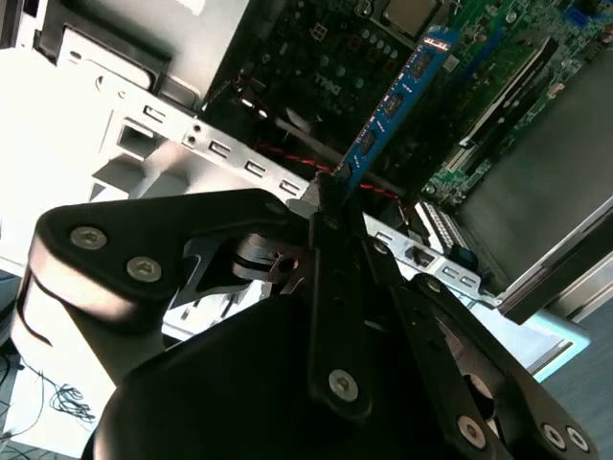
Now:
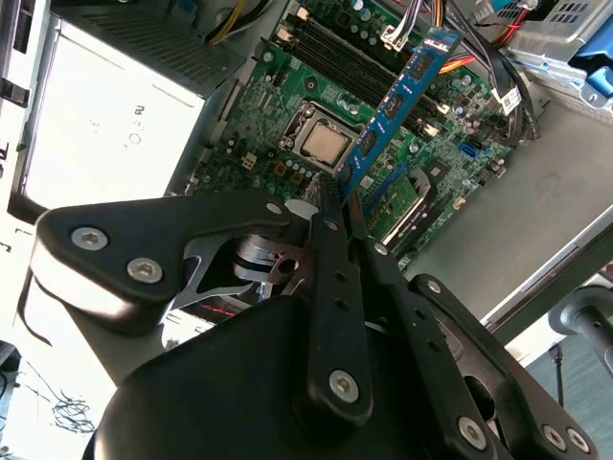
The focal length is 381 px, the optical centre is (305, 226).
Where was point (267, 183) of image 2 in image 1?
[336, 64]
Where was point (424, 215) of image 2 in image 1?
[516, 103]
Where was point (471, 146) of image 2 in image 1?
[582, 10]
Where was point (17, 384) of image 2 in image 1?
[21, 366]
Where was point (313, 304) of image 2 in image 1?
on the gripper
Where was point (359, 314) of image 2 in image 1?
on the gripper
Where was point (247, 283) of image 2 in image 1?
on the gripper
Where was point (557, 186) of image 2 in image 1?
out of view
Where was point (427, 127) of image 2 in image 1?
out of view
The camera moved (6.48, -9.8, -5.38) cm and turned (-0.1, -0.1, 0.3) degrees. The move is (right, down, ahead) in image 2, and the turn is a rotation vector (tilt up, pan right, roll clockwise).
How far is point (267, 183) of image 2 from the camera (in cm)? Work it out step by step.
Same point in image 1: (336, 64)
Lens distortion: small
Without the rotation = (336, 64) rotated by (0.1, 0.1, -0.3) degrees = (336, 63)
Shift in y = 63 - 183 = -120 px
Pixels from centre = 63 - 226 = -163 px
Depth = (focal length * move down - pixels from centre * move ahead) / shift = (381 * (-9.8) - (-163) * (-5.38)) / (-120) = (-3733.8 - 876.94) / (-120) = -4610.74 / (-120) = 38.4 cm
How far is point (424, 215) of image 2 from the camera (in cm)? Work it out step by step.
Same point in image 1: (516, 103)
Lens distortion: small
Without the rotation = (516, 103) rotated by (0.1, 0.1, -0.3) degrees = (516, 101)
Shift in y = 101 - 215 = -114 px
Pixels from centre = 101 - 226 = -125 px
Depth = (focal length * move down - pixels from centre * move ahead) / shift = (381 * (-9.8) - (-125) * (-5.38)) / (-114) = (-3733.8 - 672.5) / (-114) = -4406.3 / (-114) = 38.7 cm
